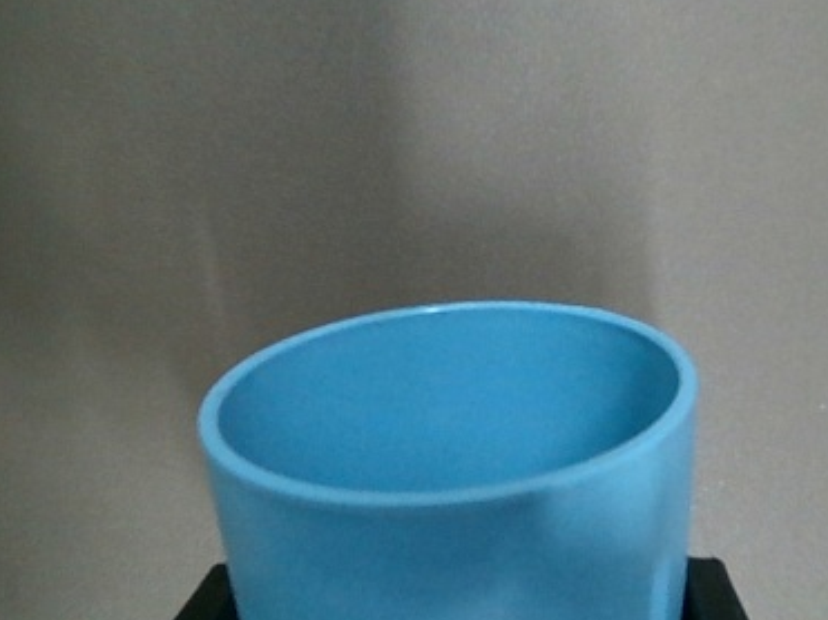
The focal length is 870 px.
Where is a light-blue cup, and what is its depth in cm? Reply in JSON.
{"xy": [384, 592], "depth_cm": 11.2}
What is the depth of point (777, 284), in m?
0.196
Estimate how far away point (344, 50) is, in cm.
18.0
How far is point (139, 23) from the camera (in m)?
0.175
